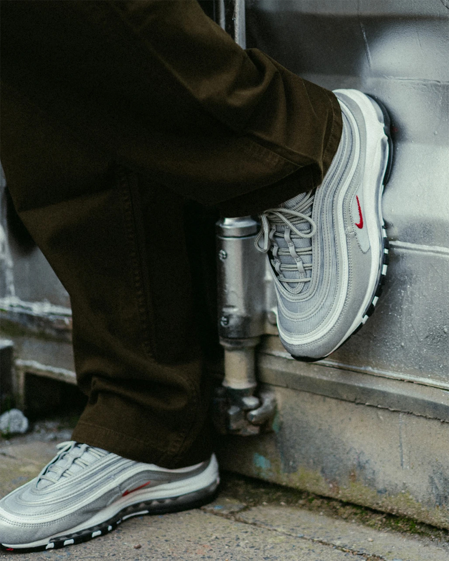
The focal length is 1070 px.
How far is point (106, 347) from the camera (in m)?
1.140
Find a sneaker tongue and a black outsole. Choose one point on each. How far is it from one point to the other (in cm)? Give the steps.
Sneaker tongue: pixel (296, 242), depth ≈ 108.7 cm
Black outsole: pixel (384, 237), depth ≈ 108.8 cm
Gap across the image ≈ 8.9 cm
Depth gap = 108.8 - 108.7 = 0.1 cm
Straight-line distance = sqrt(gap across the image^2 + depth gap^2) = sqrt(8.9^2 + 0.1^2) = 8.9 cm
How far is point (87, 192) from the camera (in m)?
1.119
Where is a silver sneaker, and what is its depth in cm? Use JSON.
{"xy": [332, 237], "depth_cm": 107.2}
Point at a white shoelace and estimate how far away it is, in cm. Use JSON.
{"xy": [289, 236], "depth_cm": 108.3}
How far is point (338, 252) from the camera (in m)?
1.070
